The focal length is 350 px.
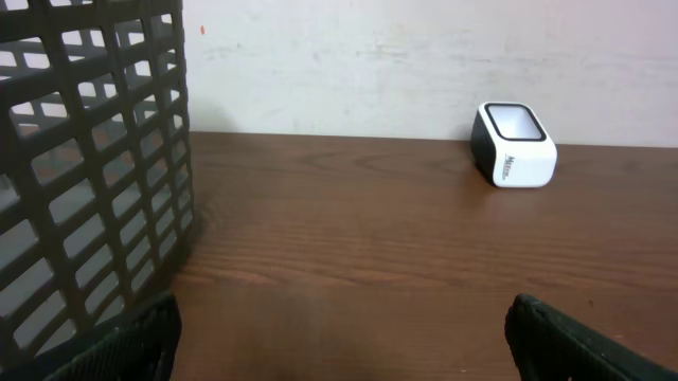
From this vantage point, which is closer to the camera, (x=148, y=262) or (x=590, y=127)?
(x=148, y=262)

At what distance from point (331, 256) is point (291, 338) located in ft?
0.325

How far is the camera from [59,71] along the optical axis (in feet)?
0.520

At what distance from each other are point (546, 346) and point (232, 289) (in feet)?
0.922

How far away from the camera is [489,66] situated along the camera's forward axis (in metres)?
0.548

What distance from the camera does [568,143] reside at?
626 mm

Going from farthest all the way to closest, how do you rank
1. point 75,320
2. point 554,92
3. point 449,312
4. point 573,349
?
1. point 554,92
2. point 449,312
3. point 75,320
4. point 573,349

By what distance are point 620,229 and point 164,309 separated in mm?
501

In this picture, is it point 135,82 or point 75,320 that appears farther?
point 135,82

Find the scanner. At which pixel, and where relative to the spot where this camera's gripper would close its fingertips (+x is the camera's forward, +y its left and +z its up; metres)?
(513, 143), offset (0.349, -0.224, 0.096)

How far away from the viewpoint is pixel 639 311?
30.7 cm

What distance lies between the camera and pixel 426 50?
0.530m

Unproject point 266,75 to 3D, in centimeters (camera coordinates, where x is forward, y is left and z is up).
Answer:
(54.1, 11.8, 18.2)

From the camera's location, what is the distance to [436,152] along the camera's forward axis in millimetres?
572

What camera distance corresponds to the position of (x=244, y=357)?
10.12 inches

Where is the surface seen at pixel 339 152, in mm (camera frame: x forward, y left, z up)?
(557, 3, 62)

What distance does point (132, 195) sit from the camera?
242 millimetres

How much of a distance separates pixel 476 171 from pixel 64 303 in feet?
1.625
